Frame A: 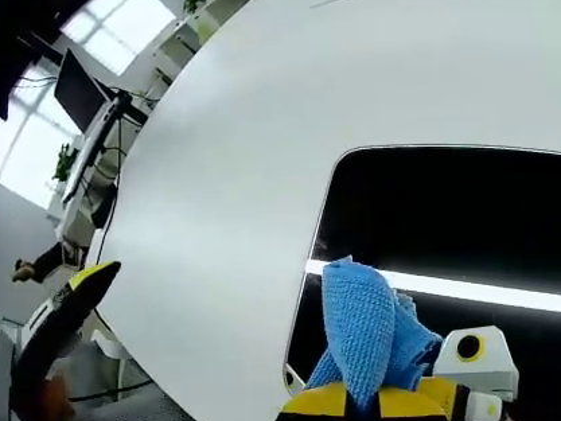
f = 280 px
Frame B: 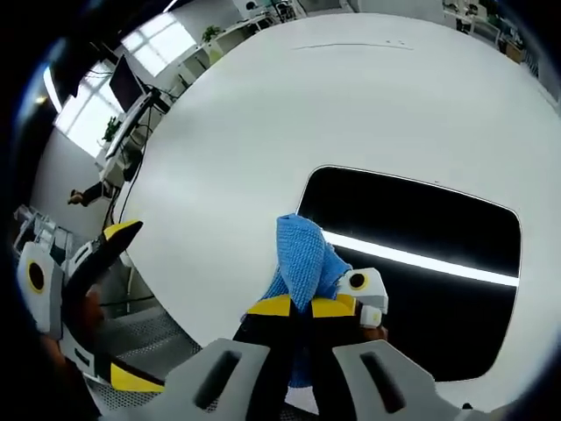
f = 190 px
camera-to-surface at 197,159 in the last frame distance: 0.25 metres.
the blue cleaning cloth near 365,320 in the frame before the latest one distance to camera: 0.09 metres.
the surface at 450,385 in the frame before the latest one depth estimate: 0.08 metres.
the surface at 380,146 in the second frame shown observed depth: 0.16 metres.
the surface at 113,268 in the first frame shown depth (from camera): 0.21 metres.
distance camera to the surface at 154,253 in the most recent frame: 0.22 metres.
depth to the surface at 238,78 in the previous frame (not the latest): 0.39 metres.
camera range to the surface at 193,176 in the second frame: 0.24 metres.
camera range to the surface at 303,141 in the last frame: 0.19 metres.
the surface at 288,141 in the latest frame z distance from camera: 0.20 metres.
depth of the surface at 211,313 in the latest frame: 0.16 metres.
